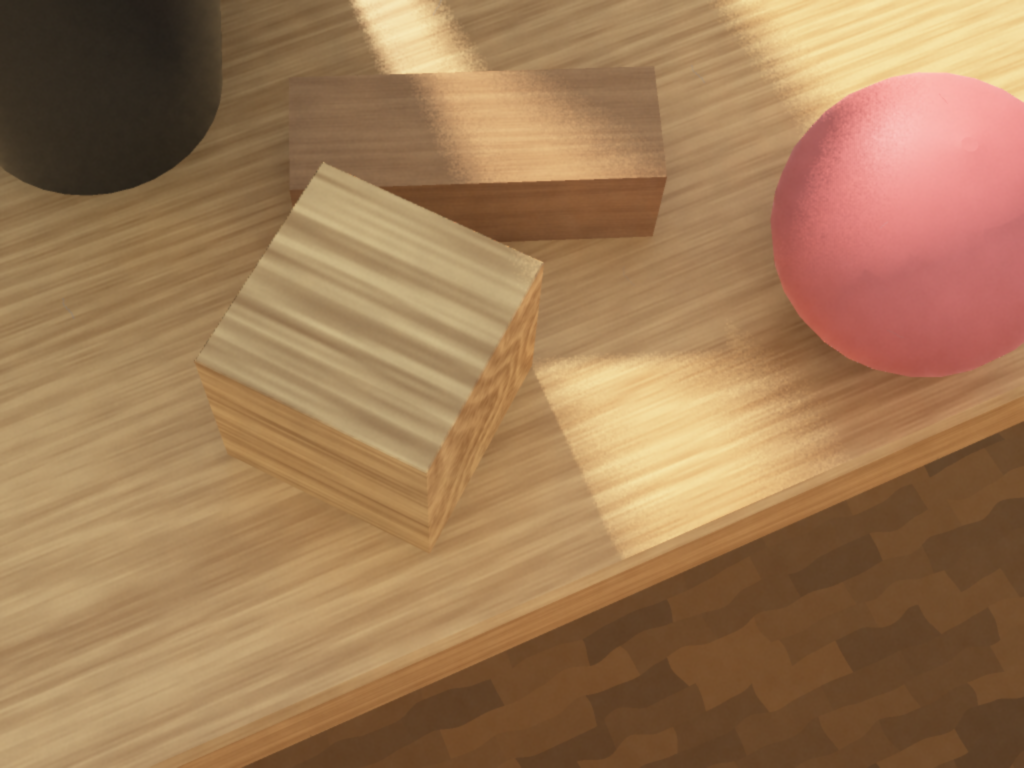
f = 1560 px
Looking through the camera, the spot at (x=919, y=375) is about 34 centimeters away.
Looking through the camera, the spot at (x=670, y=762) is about 118 centimeters away.
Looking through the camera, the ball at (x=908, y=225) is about 31 centimeters away.
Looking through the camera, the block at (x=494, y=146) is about 36 centimeters away.
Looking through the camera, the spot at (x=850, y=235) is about 32 centimeters away.
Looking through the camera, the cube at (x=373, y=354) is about 31 centimeters away.
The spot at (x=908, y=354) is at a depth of 33 centimeters.
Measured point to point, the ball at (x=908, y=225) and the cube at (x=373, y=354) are 11 centimeters apart.
